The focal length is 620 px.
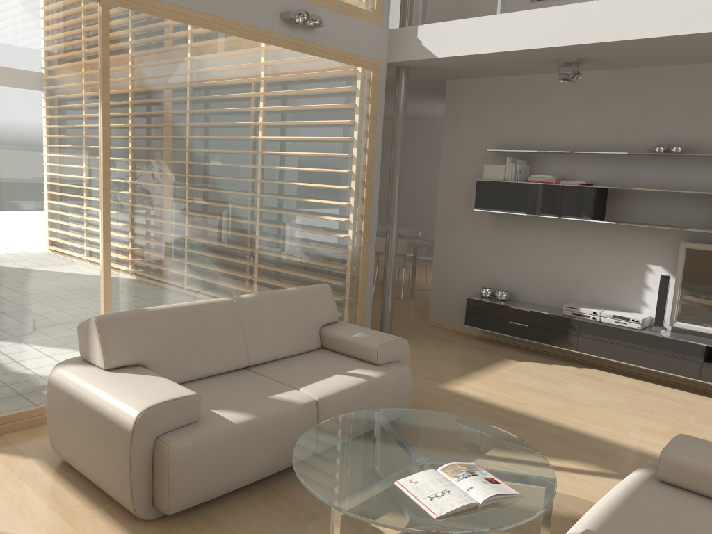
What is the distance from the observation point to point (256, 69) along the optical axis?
471 centimetres

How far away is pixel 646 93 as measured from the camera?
5353 mm

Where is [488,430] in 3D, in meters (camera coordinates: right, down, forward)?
(0.69, 0.85, 3.23)

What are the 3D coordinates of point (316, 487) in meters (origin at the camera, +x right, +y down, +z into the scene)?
(-0.16, 0.91, 2.54)

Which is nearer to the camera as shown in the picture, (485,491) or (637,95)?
(485,491)

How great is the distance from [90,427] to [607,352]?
4.29 metres

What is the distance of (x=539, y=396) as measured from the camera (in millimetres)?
4855

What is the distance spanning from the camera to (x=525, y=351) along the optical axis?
6.12m

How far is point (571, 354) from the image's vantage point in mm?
5973

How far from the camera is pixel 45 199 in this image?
3708 mm

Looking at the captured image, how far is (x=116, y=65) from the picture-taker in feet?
12.8

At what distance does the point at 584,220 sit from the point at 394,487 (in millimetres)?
3718

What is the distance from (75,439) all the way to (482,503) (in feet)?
6.62

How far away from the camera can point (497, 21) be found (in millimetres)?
5041

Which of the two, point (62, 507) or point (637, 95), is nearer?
point (62, 507)

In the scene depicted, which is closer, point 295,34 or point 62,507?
point 62,507

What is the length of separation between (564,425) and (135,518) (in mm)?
2859

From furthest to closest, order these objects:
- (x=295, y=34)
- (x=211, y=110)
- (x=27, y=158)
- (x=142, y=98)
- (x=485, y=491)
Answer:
(x=295, y=34)
(x=211, y=110)
(x=142, y=98)
(x=27, y=158)
(x=485, y=491)

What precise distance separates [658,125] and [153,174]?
4.18 metres

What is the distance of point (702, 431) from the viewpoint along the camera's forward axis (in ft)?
14.2

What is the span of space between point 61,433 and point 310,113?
3.14m

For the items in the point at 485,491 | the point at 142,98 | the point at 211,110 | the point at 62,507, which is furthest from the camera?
the point at 211,110

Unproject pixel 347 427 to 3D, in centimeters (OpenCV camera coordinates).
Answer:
(-4, 82, 315)
